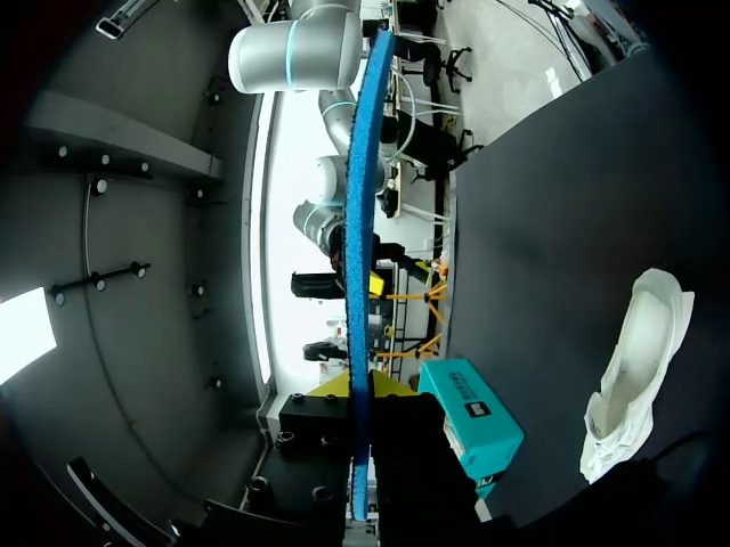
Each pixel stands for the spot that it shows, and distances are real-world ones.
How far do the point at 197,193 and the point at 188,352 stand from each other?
211.6cm

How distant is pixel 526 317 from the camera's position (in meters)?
0.44

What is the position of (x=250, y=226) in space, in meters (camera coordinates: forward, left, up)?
(2.748, 1.412, 0.672)

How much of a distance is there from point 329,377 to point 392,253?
3.55 metres

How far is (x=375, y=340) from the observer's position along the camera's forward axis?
9.569 ft

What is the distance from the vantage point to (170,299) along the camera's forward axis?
2187 mm

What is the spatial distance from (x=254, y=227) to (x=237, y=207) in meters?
0.37

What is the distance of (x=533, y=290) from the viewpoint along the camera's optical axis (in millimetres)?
420

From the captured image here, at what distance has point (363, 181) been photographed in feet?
0.21

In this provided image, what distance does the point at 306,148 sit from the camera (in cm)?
289.5

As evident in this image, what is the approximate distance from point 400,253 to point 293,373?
371.0 centimetres

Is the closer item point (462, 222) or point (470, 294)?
point (470, 294)

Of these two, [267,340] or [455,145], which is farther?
[267,340]

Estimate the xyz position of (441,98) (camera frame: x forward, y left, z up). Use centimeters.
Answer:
(268.0, -117.1, 268.0)

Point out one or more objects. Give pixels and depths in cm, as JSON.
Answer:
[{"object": "insole", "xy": [363, 252], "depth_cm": 7.0}]

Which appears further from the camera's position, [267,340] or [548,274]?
[267,340]

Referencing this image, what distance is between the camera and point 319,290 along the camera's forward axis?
236.1 centimetres

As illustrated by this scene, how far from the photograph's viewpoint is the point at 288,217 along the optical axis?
3.10 meters
